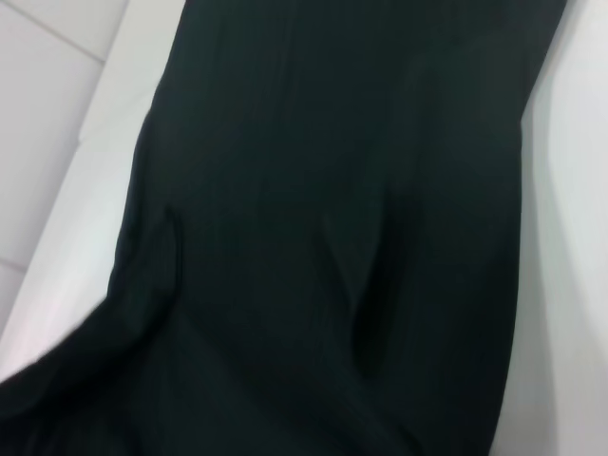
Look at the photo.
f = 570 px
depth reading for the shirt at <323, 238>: 36.9 centimeters
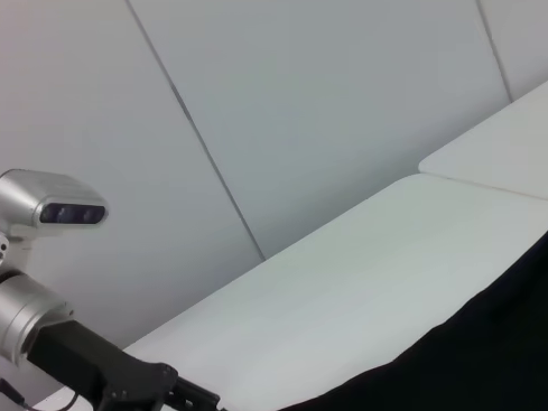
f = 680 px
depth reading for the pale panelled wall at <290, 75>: 84.3 centimeters
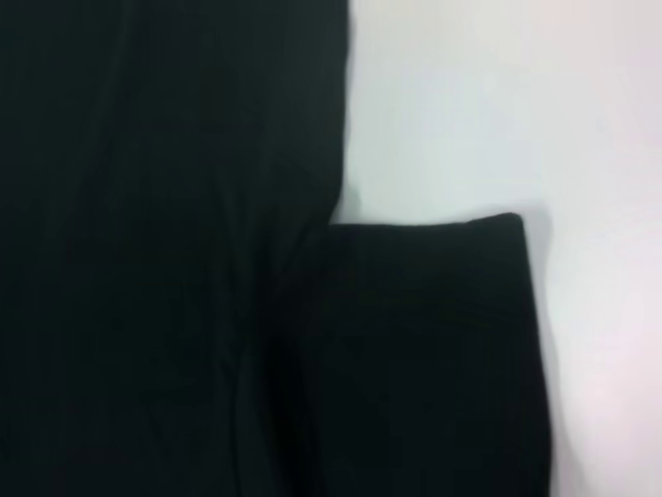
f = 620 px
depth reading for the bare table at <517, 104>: 22.9 centimeters
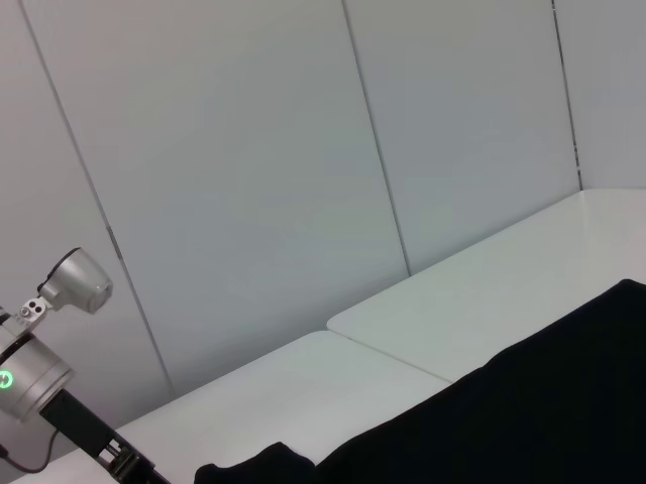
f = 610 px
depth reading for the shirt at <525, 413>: 54.4 centimeters
